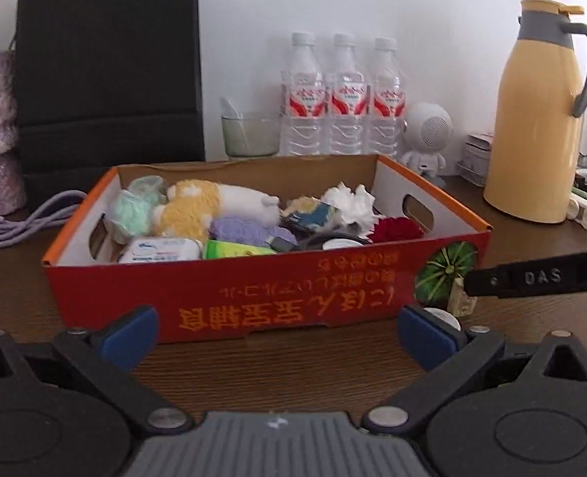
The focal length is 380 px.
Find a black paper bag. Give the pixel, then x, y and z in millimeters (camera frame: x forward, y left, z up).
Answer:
(109, 78), at (385, 221, 190)

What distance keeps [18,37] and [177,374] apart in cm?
45.0

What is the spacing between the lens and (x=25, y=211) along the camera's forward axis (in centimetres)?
45.1

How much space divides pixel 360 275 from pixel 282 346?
73 mm

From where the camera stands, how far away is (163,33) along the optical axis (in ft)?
1.215

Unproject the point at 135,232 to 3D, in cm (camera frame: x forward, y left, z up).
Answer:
(33.0, 14.7, 0.5)

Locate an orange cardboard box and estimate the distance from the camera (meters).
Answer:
(271, 301), 0.249 meters

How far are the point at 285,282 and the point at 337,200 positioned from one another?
0.193 metres

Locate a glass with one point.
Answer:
[250, 134]

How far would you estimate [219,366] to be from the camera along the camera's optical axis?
9.37 inches

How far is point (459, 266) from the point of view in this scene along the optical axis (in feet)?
0.898

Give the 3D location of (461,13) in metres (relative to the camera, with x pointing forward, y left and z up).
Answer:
(0.516, -0.293, 0.378)

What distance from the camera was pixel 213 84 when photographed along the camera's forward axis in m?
0.514

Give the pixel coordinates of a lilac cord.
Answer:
(26,225)

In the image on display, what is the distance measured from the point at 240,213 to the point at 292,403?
21.6 centimetres

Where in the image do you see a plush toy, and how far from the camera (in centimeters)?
(200, 207), 35.3 centimeters

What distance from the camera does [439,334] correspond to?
0.352ft

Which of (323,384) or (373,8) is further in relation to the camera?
(373,8)

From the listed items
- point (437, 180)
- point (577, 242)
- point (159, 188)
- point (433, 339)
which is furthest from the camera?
point (437, 180)

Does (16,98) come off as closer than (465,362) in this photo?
No

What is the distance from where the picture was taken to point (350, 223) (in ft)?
1.325

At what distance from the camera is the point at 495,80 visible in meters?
0.581
